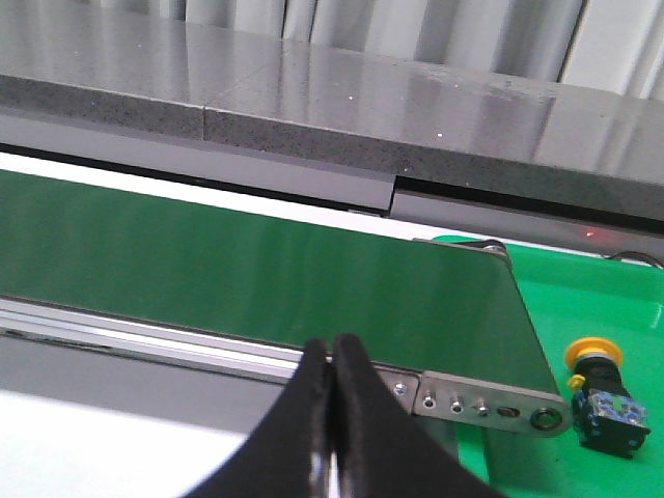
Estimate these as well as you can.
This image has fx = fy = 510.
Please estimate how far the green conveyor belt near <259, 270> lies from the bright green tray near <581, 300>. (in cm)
32.7 centimeters

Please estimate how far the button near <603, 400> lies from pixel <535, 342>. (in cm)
6.9 centimeters

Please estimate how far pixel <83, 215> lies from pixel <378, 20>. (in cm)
87.1 centimeters

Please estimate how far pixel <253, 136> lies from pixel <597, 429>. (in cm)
42.3 centimeters

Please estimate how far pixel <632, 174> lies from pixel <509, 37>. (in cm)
59.0 centimeters

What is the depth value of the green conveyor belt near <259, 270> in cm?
34.1 centimeters

